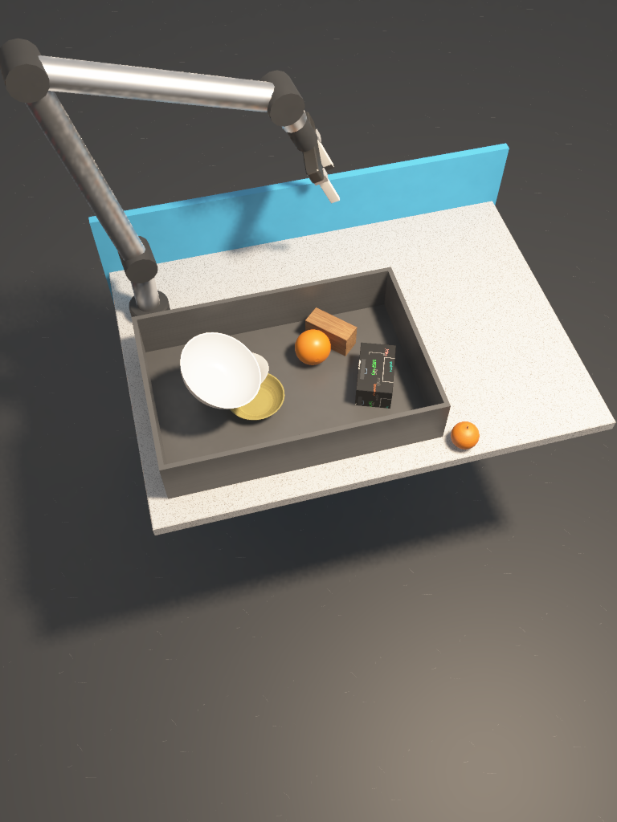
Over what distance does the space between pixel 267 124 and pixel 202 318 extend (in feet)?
6.190

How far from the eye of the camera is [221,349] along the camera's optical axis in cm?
174.6

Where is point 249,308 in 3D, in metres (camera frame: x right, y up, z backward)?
(-0.134, 0.233, -1.860)

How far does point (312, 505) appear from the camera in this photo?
2.455 m

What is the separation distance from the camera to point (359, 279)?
1875 millimetres

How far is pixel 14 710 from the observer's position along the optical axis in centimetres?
212.7

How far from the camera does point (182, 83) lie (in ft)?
4.823

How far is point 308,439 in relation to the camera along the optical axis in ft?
5.360

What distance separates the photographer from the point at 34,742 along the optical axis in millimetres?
2084

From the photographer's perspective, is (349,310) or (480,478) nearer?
(349,310)

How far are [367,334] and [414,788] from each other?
1.128 meters

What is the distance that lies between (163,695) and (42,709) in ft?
1.026

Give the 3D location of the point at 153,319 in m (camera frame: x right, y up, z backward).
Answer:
(-0.343, 0.202, -1.810)

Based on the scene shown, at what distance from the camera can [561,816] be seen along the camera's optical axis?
198.7 cm

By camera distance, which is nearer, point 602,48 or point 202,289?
point 202,289

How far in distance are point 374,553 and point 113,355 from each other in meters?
1.119

